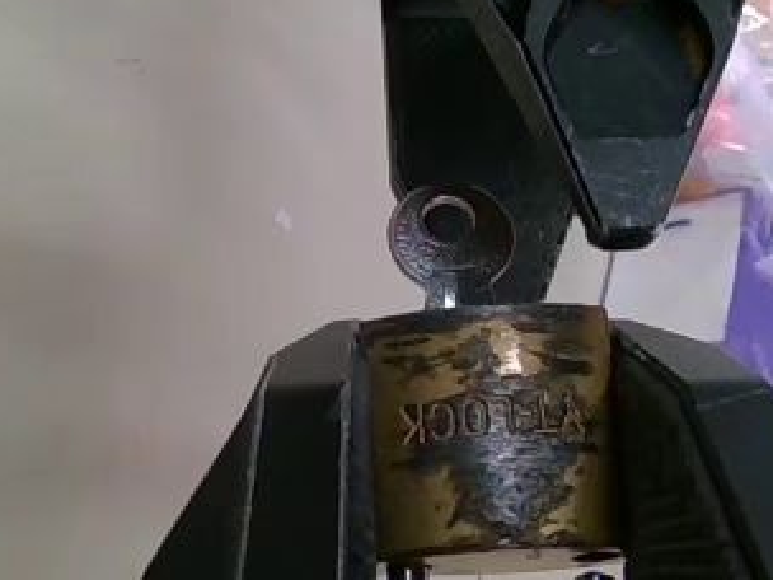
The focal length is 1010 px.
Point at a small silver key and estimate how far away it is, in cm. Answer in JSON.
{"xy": [451, 237], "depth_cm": 9.9}
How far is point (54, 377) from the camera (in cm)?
21.2
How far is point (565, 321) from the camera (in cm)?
9.2
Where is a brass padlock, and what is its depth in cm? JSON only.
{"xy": [492, 415], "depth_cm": 8.9}
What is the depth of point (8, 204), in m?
0.212
